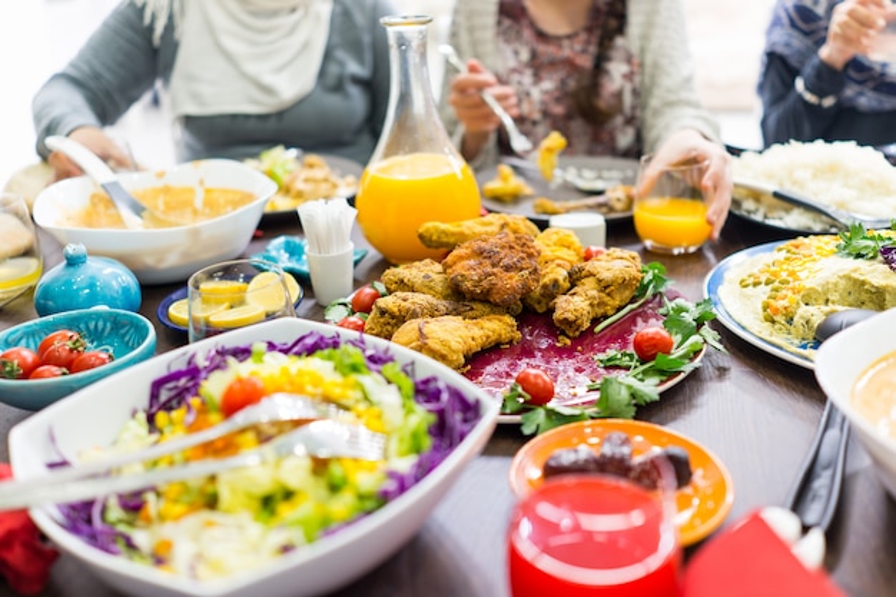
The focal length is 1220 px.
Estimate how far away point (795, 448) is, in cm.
92.1
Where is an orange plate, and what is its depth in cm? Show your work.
Pixel: (644, 440)
Edge pixels: (527, 443), (733, 494)
Size in pixels = sqrt((733 - 527)^2 + (494 - 443)^2) = 212 px
Physical size ≈ 14.9 cm
Depth = focal length * physical size / size in pixels = 1220 * 14.9 / 212 = 85.7 cm
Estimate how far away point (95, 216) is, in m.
1.32
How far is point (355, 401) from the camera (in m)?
0.87
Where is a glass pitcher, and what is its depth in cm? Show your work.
Pixel: (412, 156)
Edge pixels: (412, 16), (412, 259)
Size in pixels = 259 - 16 = 243 px
Physical size ≈ 25.1 cm
Depth = focal length * physical size / size in pixels = 1220 * 25.1 / 243 = 126.0 cm
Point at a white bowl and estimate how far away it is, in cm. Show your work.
Pixel: (162, 242)
Edge pixels: (39, 225), (262, 211)
Size in pixels = sqrt((262 - 39)^2 + (225 - 211)^2) = 223 px
Physical size ≈ 22.8 cm
Depth = focal length * physical size / size in pixels = 1220 * 22.8 / 223 = 124.7 cm
